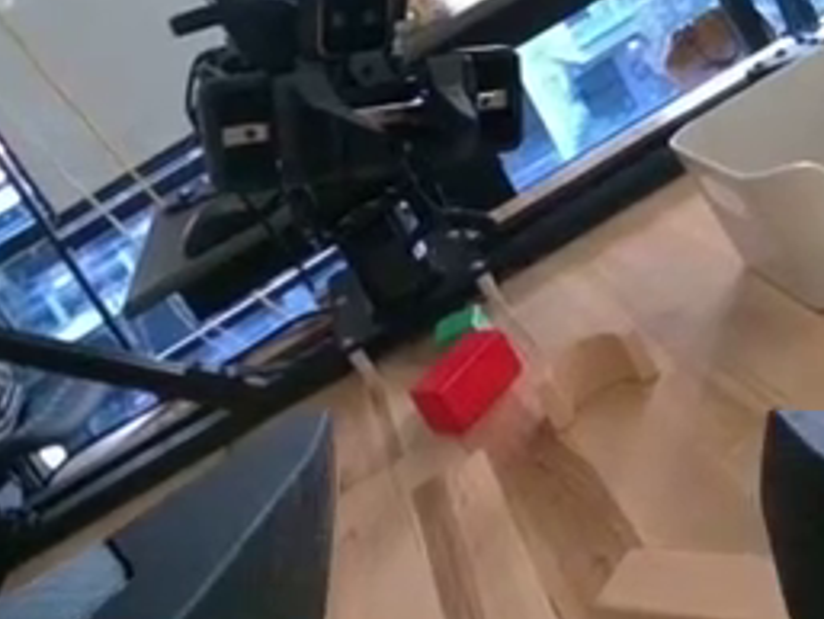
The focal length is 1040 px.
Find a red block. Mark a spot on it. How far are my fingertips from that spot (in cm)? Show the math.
Where the fingertips would meet: at (563, 451), depth ~ 10.9 cm
Red block: at (466, 380), depth ~ 58.9 cm
Forward = object depth - fingertip depth = 58.9 - 10.9 = 48.0 cm
Right of the fingertips ~ -0.9 cm
Down from the fingertips ~ 4.2 cm
Distance = sqrt(forward**2 + right**2 + down**2) = sqrt(48.0**2 + (-0.9)**2 + 4.2**2) = 48.2 cm
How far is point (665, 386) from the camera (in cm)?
51.3
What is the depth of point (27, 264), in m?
3.425
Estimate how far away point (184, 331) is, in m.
1.138
